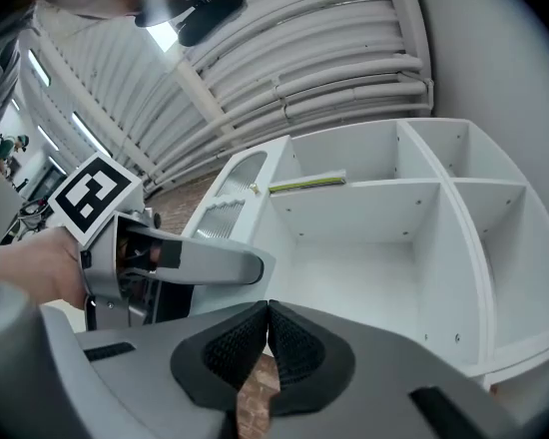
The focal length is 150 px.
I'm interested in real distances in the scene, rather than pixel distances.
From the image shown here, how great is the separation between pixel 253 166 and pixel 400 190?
17.59 inches

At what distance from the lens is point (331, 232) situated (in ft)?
1.448

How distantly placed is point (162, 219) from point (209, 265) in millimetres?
1955

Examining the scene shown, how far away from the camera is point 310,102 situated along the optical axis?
87.6 centimetres

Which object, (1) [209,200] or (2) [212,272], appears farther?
(1) [209,200]

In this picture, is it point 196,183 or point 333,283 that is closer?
point 333,283

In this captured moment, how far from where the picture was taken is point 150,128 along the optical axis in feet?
5.420

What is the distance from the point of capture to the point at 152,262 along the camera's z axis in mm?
87

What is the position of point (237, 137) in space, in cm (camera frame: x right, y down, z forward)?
(-32.6, -72.9, 121.8)

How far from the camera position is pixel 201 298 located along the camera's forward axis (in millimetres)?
125

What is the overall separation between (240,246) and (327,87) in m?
1.219

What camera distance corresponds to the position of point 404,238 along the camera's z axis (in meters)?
0.365

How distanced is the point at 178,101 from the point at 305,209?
203.8cm

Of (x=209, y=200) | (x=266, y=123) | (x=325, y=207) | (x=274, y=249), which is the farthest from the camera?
(x=266, y=123)

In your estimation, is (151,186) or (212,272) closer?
(212,272)

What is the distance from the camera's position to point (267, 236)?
36.3cm

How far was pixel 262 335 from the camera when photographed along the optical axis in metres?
0.089

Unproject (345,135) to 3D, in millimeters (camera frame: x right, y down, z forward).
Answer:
(255, -302, 474)

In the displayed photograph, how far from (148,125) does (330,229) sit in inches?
107.81

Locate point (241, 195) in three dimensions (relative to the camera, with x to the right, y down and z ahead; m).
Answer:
(-0.094, -0.069, 0.416)

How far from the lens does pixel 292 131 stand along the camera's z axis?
1096 millimetres

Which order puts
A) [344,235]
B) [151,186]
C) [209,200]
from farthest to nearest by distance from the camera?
[151,186] → [209,200] → [344,235]

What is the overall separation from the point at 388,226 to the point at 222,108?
5.963ft
